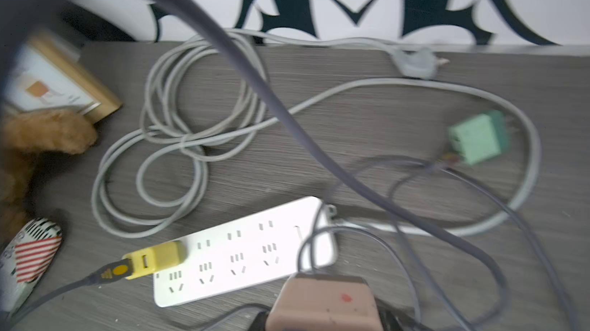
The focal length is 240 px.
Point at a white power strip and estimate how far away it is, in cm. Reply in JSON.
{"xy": [243, 253], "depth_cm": 28.2}
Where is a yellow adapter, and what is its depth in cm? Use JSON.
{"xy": [164, 256], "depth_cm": 26.3}
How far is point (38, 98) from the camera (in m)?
0.373
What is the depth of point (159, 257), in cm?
25.7
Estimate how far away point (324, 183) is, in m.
0.311
